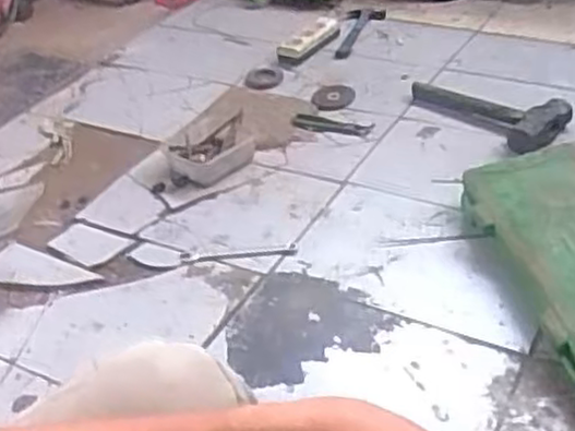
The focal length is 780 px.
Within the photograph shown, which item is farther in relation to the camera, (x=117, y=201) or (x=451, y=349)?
(x=117, y=201)

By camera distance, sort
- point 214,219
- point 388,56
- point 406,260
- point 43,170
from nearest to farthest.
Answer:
point 406,260 → point 214,219 → point 43,170 → point 388,56

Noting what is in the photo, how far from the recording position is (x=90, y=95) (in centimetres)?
174.3

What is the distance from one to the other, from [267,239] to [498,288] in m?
0.379

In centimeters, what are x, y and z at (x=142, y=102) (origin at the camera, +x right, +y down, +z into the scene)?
(-31.5, -24.8, 171.1)

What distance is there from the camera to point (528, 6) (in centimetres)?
191.1

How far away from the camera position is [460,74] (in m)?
1.682

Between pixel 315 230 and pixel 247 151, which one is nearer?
pixel 315 230

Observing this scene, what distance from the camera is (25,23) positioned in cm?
201.7

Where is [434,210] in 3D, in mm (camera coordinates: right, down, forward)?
(250, -10, 1318)

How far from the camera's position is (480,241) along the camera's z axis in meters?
1.202

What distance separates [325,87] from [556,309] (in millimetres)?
826

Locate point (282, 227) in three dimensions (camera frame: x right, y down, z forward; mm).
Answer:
(-8, 20, 1320)

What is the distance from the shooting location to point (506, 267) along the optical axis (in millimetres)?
1138

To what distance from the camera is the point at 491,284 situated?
3.750ft

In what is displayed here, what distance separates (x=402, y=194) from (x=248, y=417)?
108.3 centimetres

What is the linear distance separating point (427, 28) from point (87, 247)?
1.001 meters

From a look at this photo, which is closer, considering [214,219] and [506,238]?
[506,238]

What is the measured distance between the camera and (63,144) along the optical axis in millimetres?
1555

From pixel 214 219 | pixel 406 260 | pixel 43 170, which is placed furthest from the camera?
pixel 43 170

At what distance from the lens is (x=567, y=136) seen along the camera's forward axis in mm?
1421

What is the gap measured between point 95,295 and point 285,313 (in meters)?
0.291

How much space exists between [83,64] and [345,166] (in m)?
0.796
